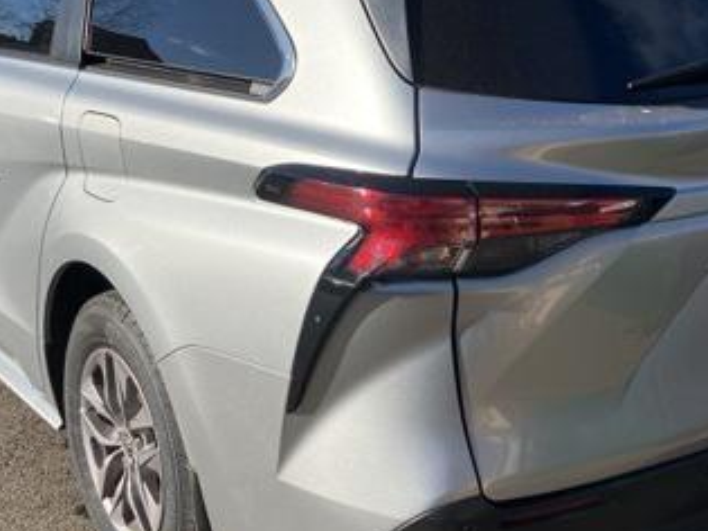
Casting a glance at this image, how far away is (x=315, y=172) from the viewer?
2.31 meters

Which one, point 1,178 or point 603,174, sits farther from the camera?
point 1,178

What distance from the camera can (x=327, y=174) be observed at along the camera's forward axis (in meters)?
2.29

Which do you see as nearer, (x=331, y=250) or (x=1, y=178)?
(x=331, y=250)

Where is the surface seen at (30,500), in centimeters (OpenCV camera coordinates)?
(-99, 71, 372)

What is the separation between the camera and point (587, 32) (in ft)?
7.78

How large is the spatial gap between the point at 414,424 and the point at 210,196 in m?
0.69

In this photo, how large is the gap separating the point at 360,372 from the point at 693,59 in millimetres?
940

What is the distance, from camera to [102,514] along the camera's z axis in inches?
130

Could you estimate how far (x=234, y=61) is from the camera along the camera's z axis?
264 cm

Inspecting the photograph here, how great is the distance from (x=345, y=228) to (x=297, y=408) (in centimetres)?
39

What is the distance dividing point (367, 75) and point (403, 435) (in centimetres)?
68

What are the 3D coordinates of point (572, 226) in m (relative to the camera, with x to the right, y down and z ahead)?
(0.40, -0.07, 2.23)

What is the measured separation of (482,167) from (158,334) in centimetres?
92

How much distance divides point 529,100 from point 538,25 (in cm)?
18

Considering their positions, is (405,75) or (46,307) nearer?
(405,75)

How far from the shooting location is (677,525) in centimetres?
251

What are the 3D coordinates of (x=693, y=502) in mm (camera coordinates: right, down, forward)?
(698, 486, 2508)

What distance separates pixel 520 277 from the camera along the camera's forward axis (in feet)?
7.26

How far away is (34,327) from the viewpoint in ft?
11.3

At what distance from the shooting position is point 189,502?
9.24 ft
